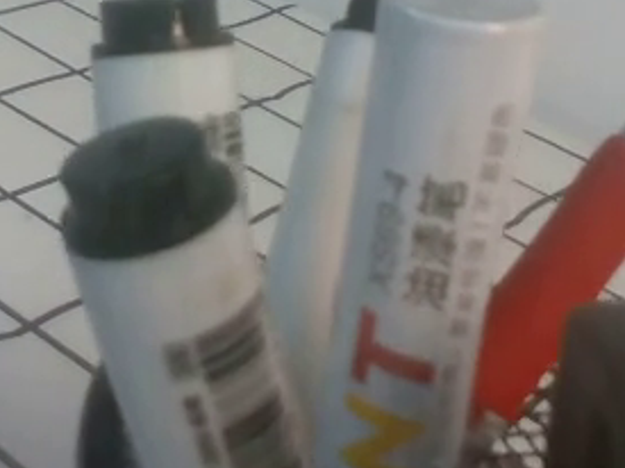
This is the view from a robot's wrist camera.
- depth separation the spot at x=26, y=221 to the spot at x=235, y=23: 16.1cm
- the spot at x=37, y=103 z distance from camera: 42.0cm
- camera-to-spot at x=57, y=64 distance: 44.8cm
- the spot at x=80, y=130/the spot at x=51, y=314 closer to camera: The spot at x=51, y=314
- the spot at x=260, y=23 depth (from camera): 52.7cm
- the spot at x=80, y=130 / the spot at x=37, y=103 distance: 1.9cm
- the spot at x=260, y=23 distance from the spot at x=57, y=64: 10.5cm
